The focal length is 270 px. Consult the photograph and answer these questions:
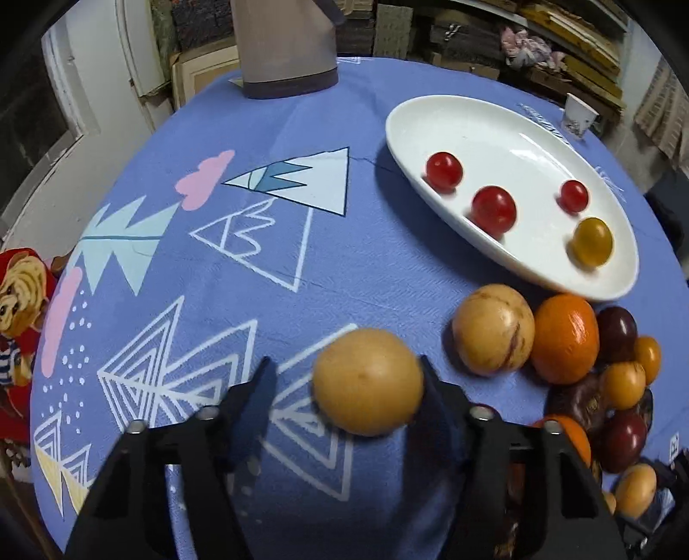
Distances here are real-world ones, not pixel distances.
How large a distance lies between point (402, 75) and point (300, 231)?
1.380 feet

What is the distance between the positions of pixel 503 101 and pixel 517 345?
50.3 cm

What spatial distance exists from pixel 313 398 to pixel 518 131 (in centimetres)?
34.1

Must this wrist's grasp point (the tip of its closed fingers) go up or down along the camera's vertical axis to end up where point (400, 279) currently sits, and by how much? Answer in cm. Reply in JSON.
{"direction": "up", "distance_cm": 4.2}

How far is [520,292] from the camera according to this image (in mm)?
143

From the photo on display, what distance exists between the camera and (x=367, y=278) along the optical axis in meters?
0.15

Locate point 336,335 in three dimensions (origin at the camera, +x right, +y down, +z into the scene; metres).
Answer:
(-0.005, 0.021, 0.133)

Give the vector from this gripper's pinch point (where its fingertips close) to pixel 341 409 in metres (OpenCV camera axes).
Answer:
(-0.001, 0.009, -0.037)

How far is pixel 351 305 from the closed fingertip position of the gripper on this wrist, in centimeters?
3.0

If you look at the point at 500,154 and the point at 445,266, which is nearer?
the point at 445,266

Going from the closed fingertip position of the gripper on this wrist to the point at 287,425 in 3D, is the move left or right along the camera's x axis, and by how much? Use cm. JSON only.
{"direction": "left", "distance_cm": 2.7}

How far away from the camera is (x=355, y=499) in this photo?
93 millimetres

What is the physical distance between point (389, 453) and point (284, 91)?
0.42 m

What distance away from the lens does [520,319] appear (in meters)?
0.10

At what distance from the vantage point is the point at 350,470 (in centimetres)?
10.0

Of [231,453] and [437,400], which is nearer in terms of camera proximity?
[231,453]

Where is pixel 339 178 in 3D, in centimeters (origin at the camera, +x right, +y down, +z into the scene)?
(-0.5, -8.9, 19.2)

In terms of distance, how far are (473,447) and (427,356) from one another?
0.216ft

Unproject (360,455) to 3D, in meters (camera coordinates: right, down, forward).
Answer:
(0.006, 0.073, 0.104)

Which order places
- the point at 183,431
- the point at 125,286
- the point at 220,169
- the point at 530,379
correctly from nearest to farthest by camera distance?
the point at 183,431, the point at 530,379, the point at 125,286, the point at 220,169

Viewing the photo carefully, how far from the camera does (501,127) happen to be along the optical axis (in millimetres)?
225

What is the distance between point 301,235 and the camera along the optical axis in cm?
16.4

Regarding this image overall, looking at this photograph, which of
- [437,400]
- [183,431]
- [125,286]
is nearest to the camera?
[183,431]

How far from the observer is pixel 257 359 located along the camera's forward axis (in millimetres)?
126

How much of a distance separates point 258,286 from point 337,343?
0.07 meters

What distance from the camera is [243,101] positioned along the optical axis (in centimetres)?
29.9

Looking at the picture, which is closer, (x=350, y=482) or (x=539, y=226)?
(x=350, y=482)
